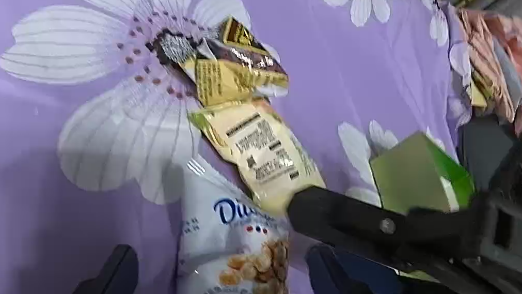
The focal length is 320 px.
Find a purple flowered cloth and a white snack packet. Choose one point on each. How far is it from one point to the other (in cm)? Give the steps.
Purple flowered cloth: pixel (2, 127), depth ≈ 12.8 cm
White snack packet: pixel (232, 246), depth ≈ 13.0 cm
Gap in the image plane ≈ 12.6 cm
Depth gap = 13.0 − 12.8 = 0.2 cm
Straight-line distance = √(gap in the image plane² + depth gap²) = √(12.6² + 0.2²) = 12.6 cm
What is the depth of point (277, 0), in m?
0.390
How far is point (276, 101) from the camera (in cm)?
27.6
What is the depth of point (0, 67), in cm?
13.7
